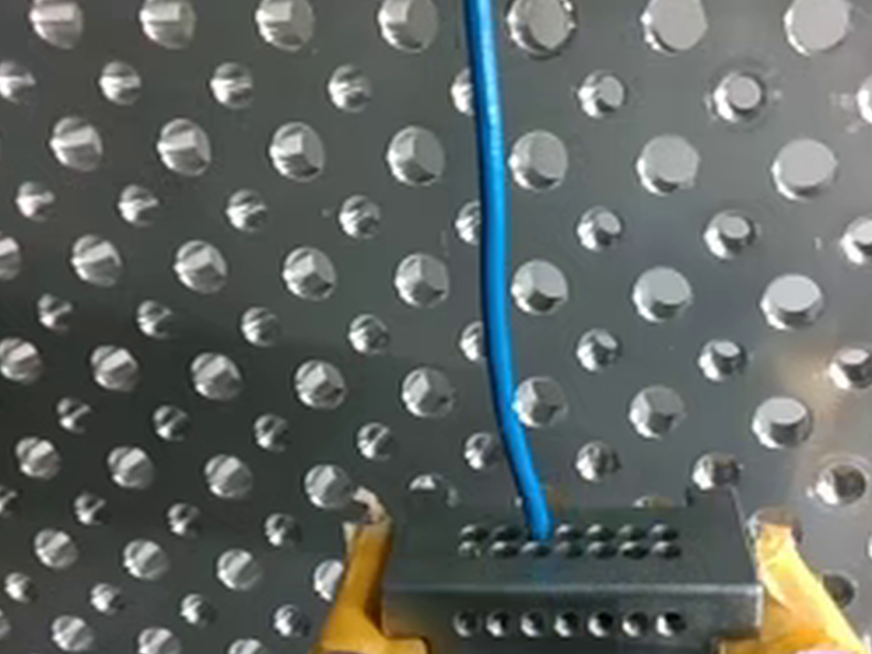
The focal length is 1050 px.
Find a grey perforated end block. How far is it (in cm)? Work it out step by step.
Position in the image: (614, 599)
Opposite edges: (386, 582), (758, 582)
Size in pixels = 758 - 386 = 372 px
True size ~ 4.0 cm
Depth = focal length * true size / size in pixels = 1050 * 4.0 / 372 = 11.3 cm
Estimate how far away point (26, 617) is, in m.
0.222
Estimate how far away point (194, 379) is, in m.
0.191
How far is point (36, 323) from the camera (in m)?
0.194
